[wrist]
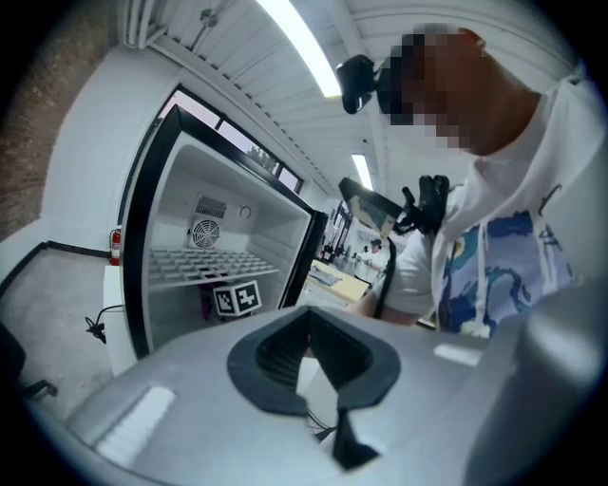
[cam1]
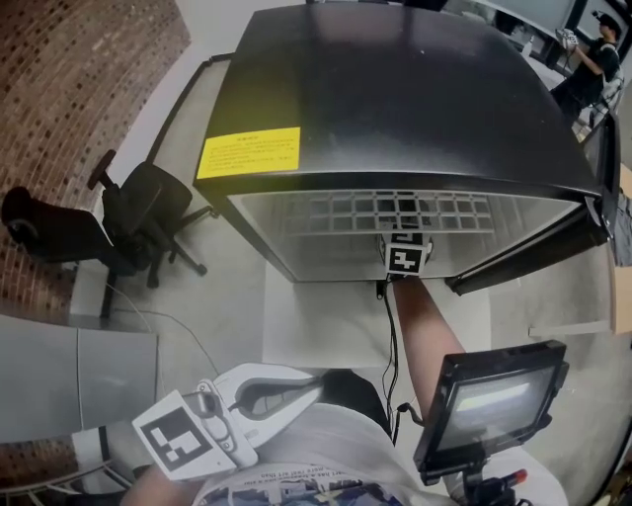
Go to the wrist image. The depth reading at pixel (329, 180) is 3.67 m.
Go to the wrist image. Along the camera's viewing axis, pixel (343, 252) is 4.25 m out.
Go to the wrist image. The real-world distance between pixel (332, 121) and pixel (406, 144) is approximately 1.02 m.
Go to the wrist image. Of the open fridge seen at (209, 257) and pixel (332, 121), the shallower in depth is the open fridge seen at (209, 257).
